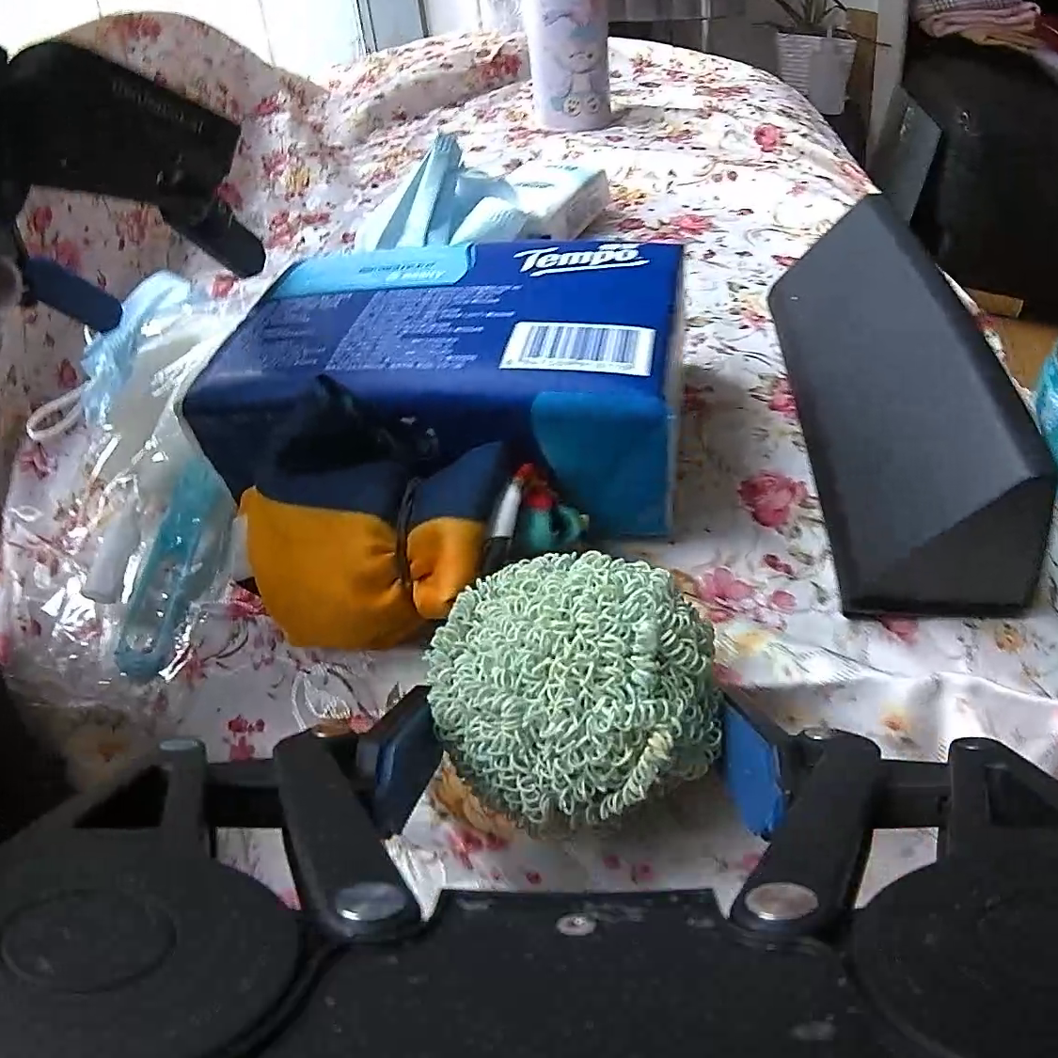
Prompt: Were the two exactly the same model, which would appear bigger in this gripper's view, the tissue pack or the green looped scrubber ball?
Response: the green looped scrubber ball

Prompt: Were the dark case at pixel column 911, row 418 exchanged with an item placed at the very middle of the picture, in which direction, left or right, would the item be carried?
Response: right

